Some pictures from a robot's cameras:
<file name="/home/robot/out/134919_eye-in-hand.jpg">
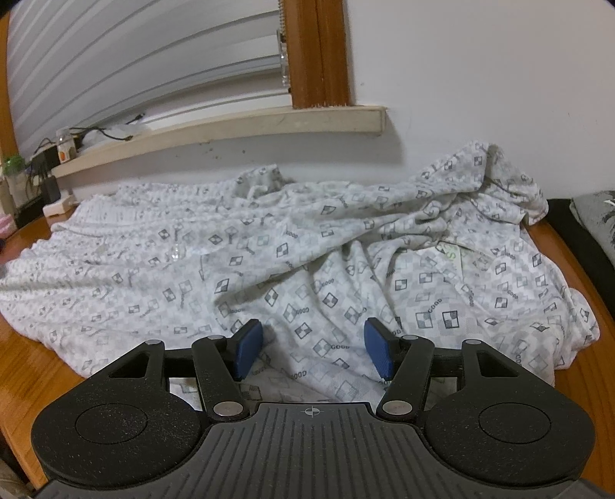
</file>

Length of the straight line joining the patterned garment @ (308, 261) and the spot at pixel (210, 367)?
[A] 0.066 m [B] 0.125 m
B
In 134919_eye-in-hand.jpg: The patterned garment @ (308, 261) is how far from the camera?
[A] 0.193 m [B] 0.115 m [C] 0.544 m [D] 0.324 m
A
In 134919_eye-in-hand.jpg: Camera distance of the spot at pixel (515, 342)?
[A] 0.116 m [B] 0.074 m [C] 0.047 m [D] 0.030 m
A
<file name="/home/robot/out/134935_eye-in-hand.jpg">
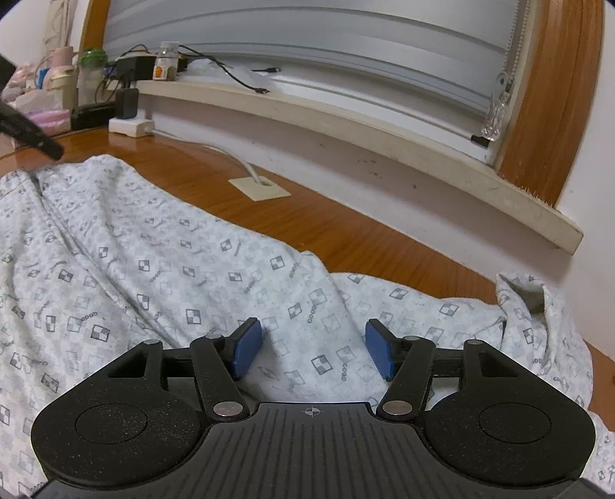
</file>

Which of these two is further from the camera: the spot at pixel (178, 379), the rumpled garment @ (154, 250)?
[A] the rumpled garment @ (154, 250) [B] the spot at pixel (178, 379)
A
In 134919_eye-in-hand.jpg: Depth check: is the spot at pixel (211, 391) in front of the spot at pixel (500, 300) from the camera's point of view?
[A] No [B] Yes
B
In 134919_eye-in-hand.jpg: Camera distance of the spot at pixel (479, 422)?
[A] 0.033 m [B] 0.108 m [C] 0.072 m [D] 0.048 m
D
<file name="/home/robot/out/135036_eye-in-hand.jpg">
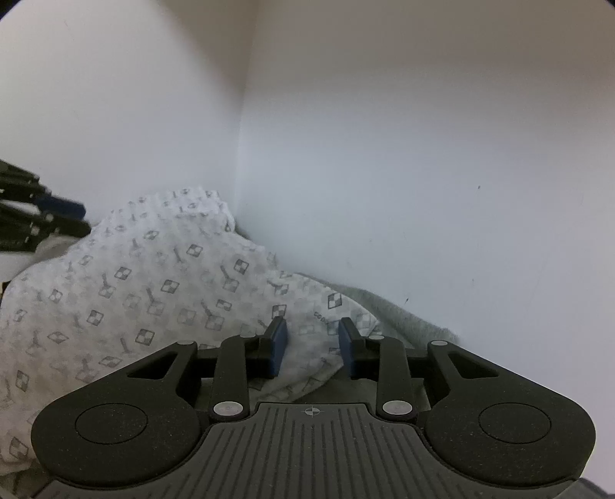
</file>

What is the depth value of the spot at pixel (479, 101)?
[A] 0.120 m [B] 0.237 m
A
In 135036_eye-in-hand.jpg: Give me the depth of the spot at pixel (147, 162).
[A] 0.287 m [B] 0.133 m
A
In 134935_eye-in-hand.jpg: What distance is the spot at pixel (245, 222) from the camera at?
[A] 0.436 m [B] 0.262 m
B
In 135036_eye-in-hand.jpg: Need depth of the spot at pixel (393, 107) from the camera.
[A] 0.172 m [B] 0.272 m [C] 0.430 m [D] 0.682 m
A
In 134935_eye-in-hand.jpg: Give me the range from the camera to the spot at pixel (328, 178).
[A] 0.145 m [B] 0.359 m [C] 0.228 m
B
